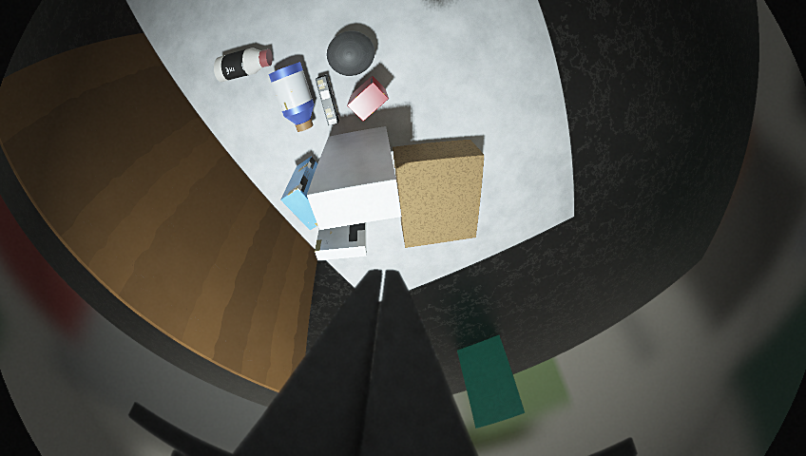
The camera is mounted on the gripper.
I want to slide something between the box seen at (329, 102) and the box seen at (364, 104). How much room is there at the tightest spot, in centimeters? 2.9 centimeters
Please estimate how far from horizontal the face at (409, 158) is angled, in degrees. 89 degrees
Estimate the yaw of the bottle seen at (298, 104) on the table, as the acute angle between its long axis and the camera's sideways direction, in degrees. 79 degrees
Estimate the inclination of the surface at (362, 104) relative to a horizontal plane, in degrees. 0 degrees
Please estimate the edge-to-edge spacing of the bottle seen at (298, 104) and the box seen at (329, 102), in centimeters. 1.3 centimeters
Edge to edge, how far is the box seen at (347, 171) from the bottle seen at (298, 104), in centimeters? 3.8 centimeters
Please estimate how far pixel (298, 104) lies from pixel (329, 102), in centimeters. 5.3 centimeters
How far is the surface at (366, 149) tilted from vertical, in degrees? 0 degrees
